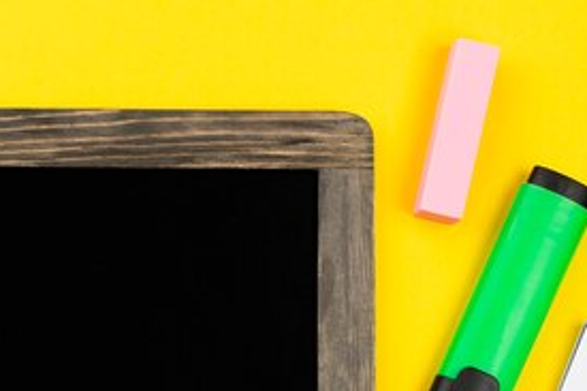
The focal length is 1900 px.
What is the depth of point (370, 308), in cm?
62.9
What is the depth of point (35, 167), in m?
0.628
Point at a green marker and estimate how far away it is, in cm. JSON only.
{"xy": [498, 330], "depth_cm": 63.1}
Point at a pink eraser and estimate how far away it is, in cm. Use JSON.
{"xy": [457, 131], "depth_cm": 63.2}
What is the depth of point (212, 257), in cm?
62.8
